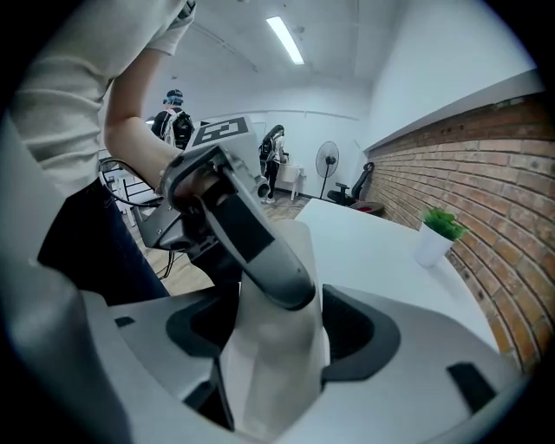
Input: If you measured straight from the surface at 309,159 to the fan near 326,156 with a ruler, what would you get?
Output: roughly 0.47 meters
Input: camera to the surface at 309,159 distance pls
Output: roughly 3.08 meters
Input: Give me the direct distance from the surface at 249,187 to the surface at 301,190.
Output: roughly 3.47 meters
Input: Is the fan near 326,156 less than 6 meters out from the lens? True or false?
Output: true
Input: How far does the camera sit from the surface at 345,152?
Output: roughly 2.68 meters
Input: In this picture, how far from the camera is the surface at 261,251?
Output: roughly 0.09 meters
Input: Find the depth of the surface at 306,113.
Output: roughly 2.66 meters
